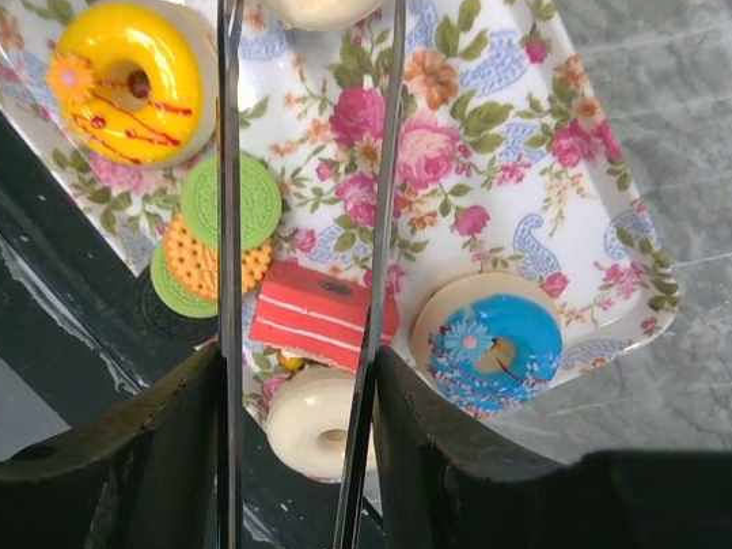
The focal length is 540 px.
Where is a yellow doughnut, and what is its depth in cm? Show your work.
Position in the image: (133, 61)
Edges: (46, 80), (215, 80)
Span in pixels = 215 - 46 = 169 px
Actual span ≈ 6.5 cm
Distance from the camera = focal length · actual span / span in pixels = 540 · 6.5 / 169 = 20.8 cm
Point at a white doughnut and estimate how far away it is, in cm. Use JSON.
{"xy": [308, 417], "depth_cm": 25.7}
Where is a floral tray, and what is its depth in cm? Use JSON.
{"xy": [514, 177], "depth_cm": 24.1}
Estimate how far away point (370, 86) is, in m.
0.23
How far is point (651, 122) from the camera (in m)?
0.23
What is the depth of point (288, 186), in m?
0.25
